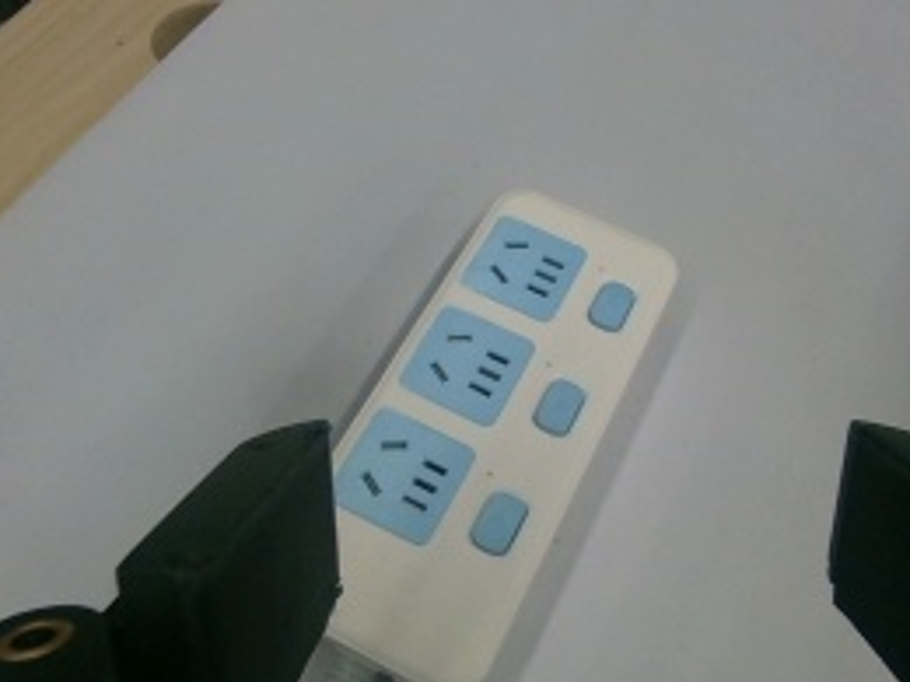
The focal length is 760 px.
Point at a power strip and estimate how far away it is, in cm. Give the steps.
Position in the image: (470, 445)
Edge pixels: (364, 399), (568, 501)
Apparent size = √((568 - 364)² + (501 - 399)²) = 228 px
Real size ≈ 7.0 cm
Depth = focal length · real size / apparent size = 760 · 7.0 / 228 = 23.3 cm
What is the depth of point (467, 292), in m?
0.25
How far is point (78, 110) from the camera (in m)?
0.33
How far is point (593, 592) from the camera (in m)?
0.25
